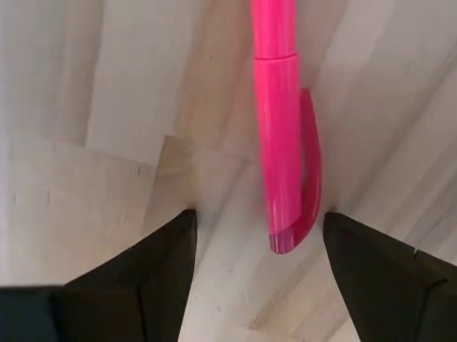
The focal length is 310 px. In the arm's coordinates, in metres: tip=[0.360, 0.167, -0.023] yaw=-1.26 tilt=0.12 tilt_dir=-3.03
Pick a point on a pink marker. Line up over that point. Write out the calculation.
Pink marker: pixel (280, 123)
Going straight down, the gripper lands at: (264, 227)
Offset right in the image ≈ 0.001 m
Offset up in the image ≈ 0.044 m
Image right, in the arm's axes = (cos(yaw), sin(yaw)) = (cos(-1.26), sin(-1.26)) = (0.306, -0.952)
Image up, in the arm's axes = (-sin(yaw), cos(yaw)) = (0.952, 0.306)
Move = offset right · image right + offset up · image up = 0.001 · (0.306, -0.952) + 0.044 · (0.952, 0.306) = (0.042, 0.013) m
Goal = tip + move = (0.360, 0.167) + (0.042, 0.013) = (0.402, 0.180) m
Length of the move = √(0.042² + 0.013²) = 0.044 m
Lined up before moving (within 0.02 m)? 0.044 ≥ 0.02, so no
